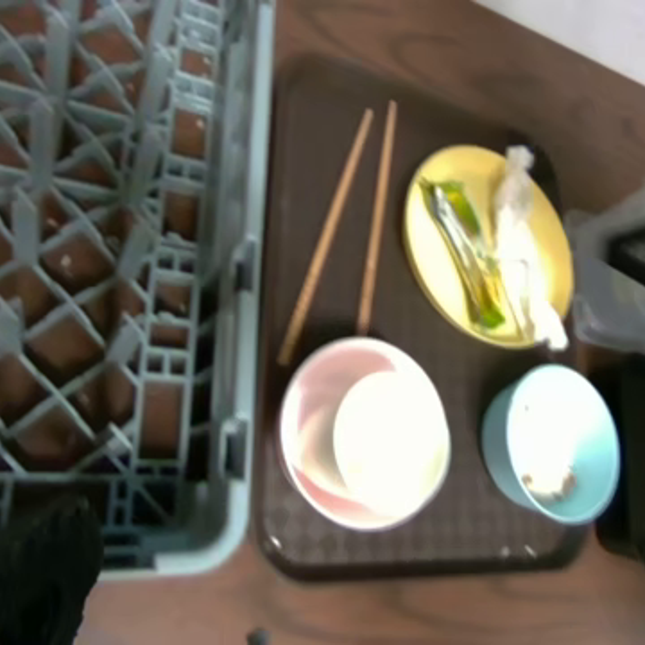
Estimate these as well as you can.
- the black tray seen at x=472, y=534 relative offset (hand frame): 81 mm right / 268 mm down / 257 mm forward.
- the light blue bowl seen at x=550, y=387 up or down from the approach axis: Down.
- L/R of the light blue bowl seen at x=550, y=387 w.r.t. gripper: Right.
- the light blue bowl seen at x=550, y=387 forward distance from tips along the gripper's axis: 343 mm.
